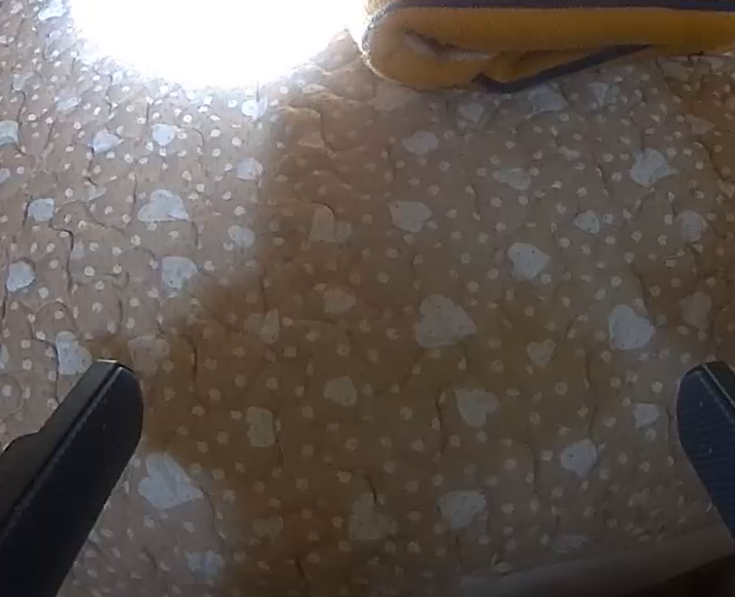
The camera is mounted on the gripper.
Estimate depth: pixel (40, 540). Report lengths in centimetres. The depth is 7.9 centimetres.
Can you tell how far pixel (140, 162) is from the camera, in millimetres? Depth: 223 millimetres.
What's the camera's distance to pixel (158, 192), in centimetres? That's 21.6 centimetres.
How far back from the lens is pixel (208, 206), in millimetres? About 213 millimetres from the camera.
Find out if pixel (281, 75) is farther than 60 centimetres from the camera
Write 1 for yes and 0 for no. 0
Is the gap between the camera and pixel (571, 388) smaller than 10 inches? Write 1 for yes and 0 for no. 1
